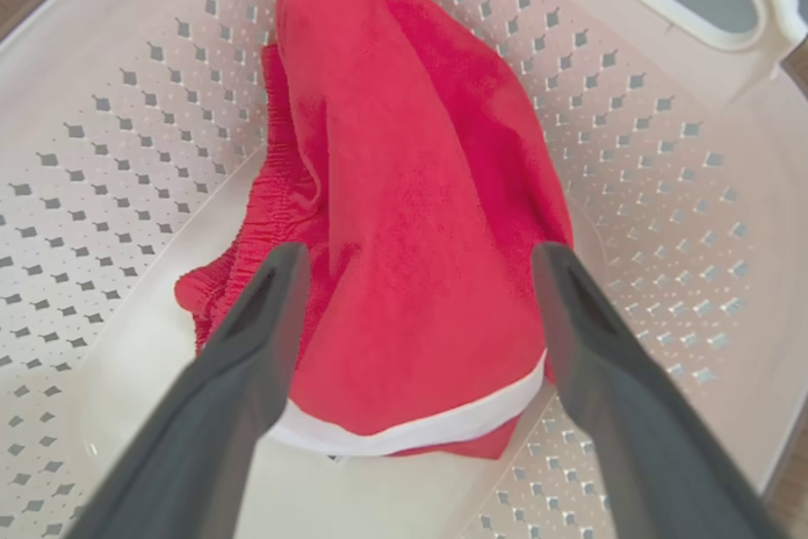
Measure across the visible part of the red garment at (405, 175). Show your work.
Real size ≈ 14.9 cm
Edges: (326, 421), (456, 22)
Apparent size = √((456 - 326)² + (421 - 22)²) = 420 px
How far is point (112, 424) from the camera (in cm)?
28.0
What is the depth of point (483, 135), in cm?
21.2
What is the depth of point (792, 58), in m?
0.152
